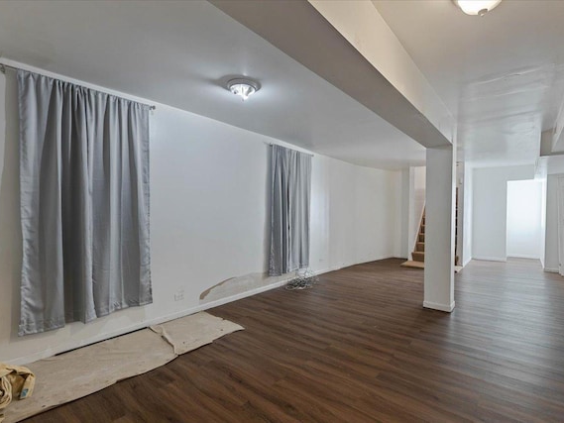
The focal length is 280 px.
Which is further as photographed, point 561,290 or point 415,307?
point 561,290

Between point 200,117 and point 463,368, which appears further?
point 200,117

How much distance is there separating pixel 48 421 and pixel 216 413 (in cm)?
106

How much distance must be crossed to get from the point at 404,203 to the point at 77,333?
7.89m

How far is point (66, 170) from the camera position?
2688mm

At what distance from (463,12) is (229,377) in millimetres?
2976

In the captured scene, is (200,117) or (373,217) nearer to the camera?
(200,117)

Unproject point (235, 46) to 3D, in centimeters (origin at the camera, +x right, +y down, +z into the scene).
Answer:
(-33, -118, 205)

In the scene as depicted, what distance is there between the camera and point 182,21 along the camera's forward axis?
1.80 metres

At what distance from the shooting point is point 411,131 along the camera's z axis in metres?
2.98

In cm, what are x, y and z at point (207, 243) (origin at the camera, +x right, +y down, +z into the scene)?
(-98, 42, 385)

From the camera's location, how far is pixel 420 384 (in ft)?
6.94

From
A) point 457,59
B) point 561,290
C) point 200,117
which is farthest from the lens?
point 561,290

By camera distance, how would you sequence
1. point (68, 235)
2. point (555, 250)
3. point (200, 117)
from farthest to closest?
point (555, 250) → point (200, 117) → point (68, 235)

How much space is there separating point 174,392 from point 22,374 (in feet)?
3.65

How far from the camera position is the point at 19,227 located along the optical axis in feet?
8.21

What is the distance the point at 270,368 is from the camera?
7.93 feet

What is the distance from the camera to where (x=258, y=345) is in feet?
9.29

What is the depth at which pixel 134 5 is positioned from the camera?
5.54 ft

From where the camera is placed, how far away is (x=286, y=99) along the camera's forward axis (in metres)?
3.01

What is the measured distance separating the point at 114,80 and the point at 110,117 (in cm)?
37

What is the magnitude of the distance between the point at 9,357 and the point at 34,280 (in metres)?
0.63

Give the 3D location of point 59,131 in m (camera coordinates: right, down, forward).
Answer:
(-1.94, -0.71, 2.60)
